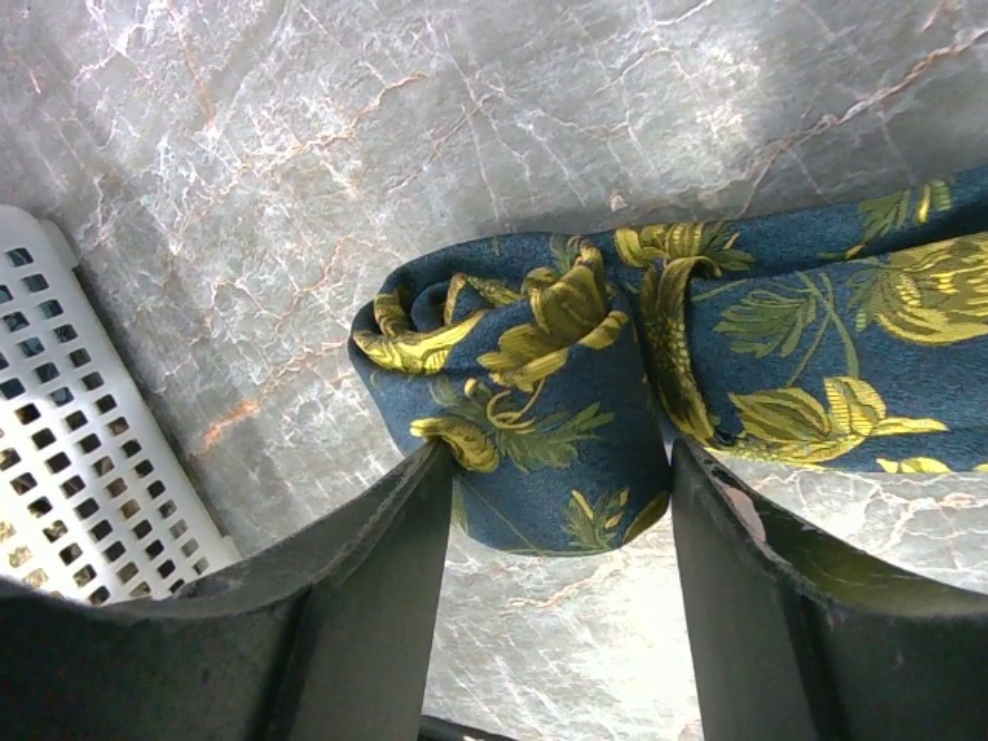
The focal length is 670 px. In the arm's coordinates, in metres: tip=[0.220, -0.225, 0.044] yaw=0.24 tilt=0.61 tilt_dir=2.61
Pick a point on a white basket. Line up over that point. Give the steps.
White basket: at (50, 500)
Going straight down, the gripper lands at: (558, 456)
Offset right in the picture ≈ -0.198 m
Offset up in the picture ≈ -0.065 m
Picture right, in the arm's axes = (cos(yaw), sin(yaw)) = (cos(0.24), sin(0.24)) = (0.971, 0.238)
Picture up, in the arm's axes = (-sin(yaw), cos(yaw)) = (-0.238, 0.971)
Move = offset right × picture right + offset up × picture up = -0.198 × (0.971, 0.238) + (-0.065) × (-0.238, 0.971) = (-0.177, -0.110) m
New position = tip + move = (0.220, -0.225) + (-0.177, -0.110) = (0.043, -0.335) m
Length of the move = √((-0.177)² + (-0.110)²) = 0.208 m
Already lined up (within 0.02 m)? 0.208 ≥ 0.02, so no
